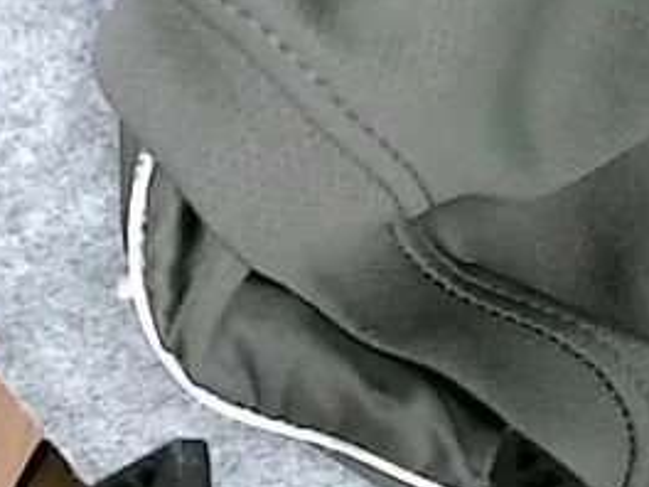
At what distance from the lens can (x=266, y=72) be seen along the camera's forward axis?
13.3 centimetres

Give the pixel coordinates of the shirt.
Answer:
(527, 35)

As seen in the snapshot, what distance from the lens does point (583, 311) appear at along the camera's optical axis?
0.191m

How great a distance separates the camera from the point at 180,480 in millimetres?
121

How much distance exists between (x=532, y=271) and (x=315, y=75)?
0.070 m

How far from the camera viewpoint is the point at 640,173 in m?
0.184

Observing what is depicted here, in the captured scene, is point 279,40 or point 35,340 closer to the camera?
point 279,40

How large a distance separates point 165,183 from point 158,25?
2.2 cm

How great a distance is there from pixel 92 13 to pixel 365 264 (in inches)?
2.14

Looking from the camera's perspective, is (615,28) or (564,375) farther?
(564,375)

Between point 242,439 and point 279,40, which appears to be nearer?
point 279,40

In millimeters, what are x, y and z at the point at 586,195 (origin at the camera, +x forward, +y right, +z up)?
(184, 42, 8)

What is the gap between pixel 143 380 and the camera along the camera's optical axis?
0.641 ft

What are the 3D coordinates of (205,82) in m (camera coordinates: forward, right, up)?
(0.134, -0.014, 0.019)

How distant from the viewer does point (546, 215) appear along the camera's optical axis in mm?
184

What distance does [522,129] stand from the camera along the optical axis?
14.6 cm

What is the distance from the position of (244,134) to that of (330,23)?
17mm

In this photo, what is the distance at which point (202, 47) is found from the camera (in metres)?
0.133
